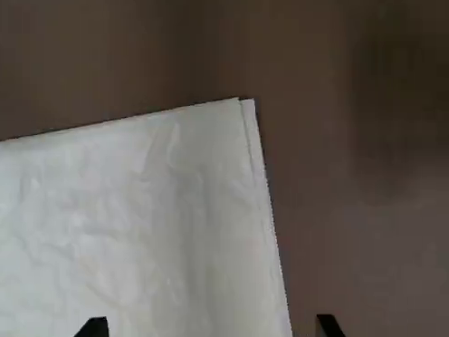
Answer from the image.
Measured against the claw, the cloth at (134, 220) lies left.
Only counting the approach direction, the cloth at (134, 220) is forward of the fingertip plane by 40.4 centimetres.
